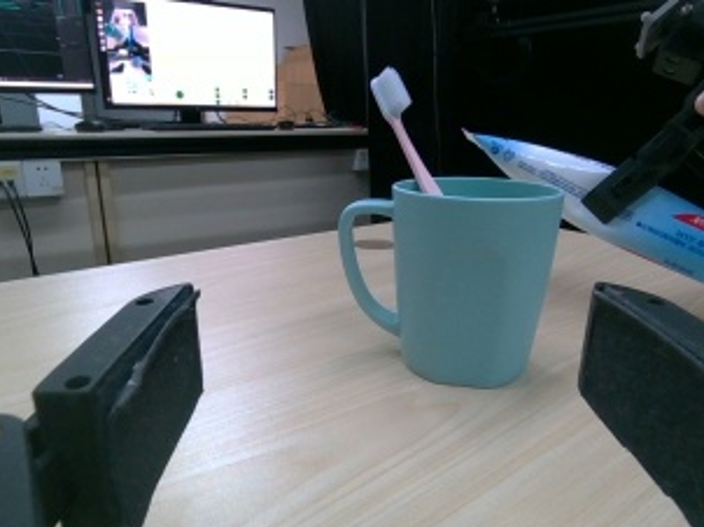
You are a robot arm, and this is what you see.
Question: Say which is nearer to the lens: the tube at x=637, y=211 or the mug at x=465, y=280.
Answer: The mug.

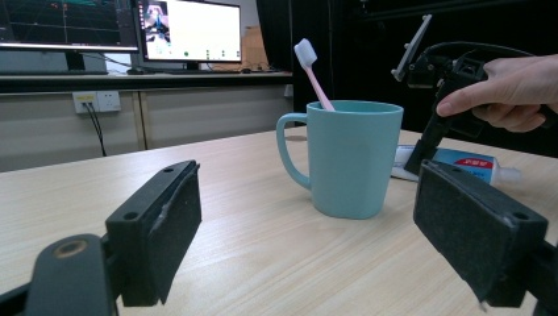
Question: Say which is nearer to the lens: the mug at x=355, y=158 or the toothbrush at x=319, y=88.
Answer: The mug.

